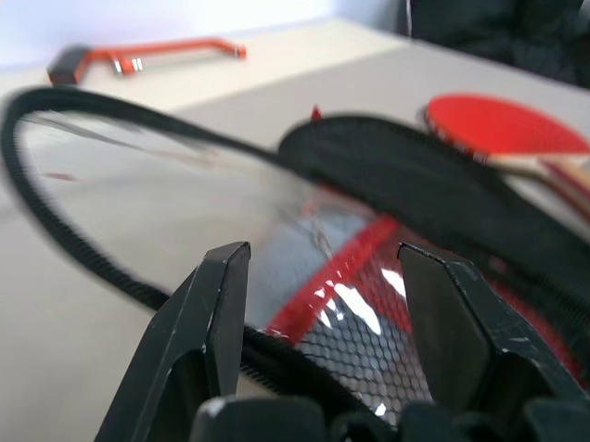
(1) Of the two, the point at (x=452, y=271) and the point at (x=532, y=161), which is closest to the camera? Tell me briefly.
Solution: the point at (x=452, y=271)
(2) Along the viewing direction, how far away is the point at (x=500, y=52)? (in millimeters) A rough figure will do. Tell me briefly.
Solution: Its depth is about 819 millimeters.
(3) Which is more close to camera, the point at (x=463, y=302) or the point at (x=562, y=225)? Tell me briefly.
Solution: Pretty sure it's the point at (x=463, y=302).
